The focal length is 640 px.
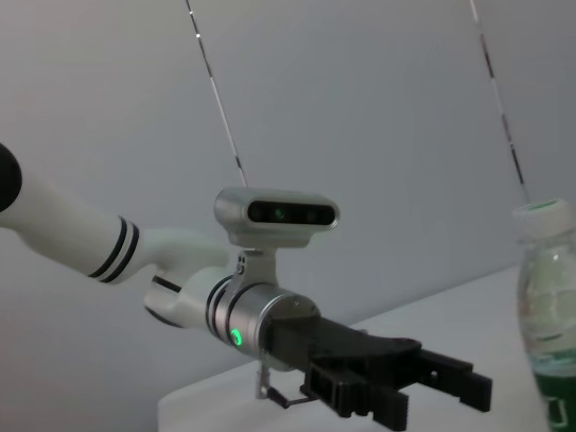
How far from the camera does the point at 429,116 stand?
0.961m

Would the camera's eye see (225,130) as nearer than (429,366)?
No

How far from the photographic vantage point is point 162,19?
908 mm

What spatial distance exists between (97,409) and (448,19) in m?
0.753

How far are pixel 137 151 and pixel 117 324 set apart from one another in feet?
0.795

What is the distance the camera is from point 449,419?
0.551 m

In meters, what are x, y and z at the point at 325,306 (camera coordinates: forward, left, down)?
(0.959, -0.055, 0.135)

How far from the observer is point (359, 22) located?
0.938 metres

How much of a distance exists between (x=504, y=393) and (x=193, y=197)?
517mm

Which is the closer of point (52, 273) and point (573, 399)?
point (573, 399)

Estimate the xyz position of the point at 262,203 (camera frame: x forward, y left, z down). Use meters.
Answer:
(0.483, 0.019, -0.010)

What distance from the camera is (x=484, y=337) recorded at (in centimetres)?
72.8

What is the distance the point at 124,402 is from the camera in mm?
914

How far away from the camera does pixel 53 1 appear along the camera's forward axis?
2.912 ft

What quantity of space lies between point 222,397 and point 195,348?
14.1 cm

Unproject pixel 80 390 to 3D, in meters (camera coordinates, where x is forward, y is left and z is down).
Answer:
(0.906, 0.284, 0.239)

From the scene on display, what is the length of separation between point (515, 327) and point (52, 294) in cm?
60.3

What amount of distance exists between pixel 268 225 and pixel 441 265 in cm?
55.8

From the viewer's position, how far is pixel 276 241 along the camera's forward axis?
20.05 inches

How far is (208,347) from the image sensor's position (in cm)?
93.0

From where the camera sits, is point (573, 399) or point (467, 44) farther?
point (467, 44)
